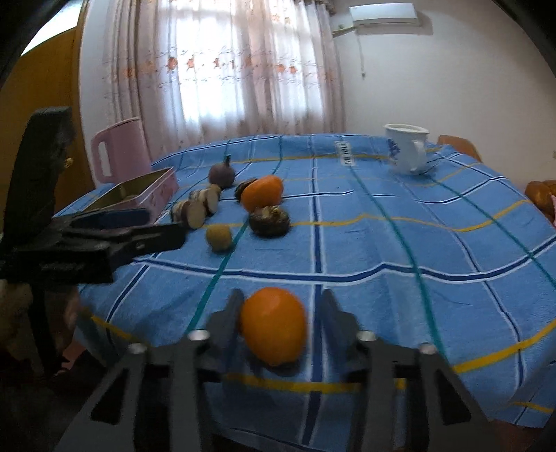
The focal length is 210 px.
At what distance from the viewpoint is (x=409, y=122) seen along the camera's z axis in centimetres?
179.7

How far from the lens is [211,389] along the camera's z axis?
0.084 m

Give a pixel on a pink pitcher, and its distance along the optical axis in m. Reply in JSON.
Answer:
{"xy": [116, 153], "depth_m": 0.446}

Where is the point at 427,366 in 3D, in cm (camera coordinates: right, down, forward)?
(5.2, 4.5, 5.1)

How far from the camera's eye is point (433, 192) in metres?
0.271

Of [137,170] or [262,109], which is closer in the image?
[137,170]

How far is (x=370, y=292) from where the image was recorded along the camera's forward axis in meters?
0.127

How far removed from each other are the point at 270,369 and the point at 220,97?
158.6 cm

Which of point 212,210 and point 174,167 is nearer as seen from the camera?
point 212,210

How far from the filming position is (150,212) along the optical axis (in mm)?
203

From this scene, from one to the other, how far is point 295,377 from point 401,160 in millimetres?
421

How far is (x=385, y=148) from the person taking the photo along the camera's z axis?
1.433 ft

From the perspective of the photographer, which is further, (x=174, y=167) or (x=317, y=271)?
(x=174, y=167)

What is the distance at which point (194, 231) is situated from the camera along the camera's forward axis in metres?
0.228

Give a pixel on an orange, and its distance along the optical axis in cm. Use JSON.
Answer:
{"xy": [273, 325], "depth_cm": 8.8}

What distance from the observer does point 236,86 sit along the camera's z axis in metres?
1.252

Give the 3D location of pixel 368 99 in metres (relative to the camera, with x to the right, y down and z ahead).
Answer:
(1.048, -1.660, 1.971)

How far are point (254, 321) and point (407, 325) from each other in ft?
0.282

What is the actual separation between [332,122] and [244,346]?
2542 millimetres
